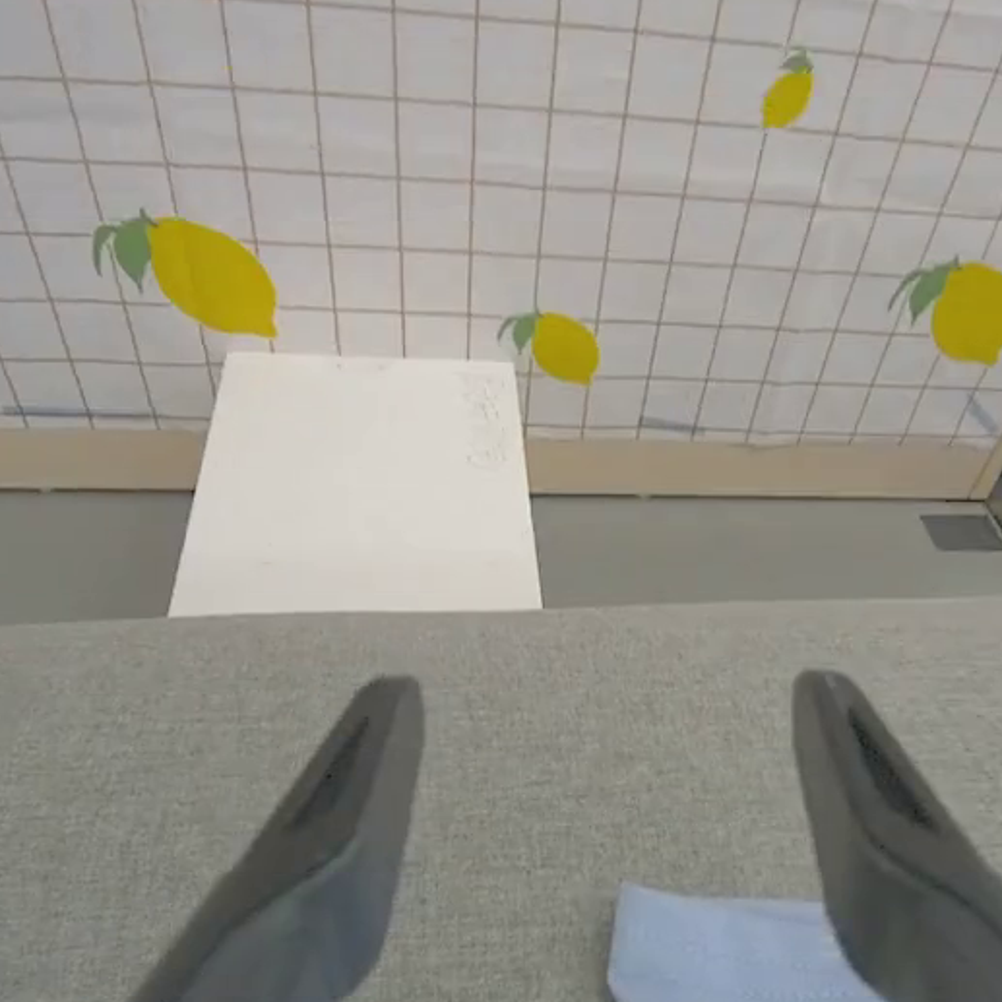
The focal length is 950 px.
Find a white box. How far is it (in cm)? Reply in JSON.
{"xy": [361, 487], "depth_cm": 60.5}
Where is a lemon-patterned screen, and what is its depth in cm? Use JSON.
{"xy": [301, 185], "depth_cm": 59.5}
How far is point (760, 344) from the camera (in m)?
0.721
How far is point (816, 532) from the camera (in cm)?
81.1
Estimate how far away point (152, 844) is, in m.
0.219
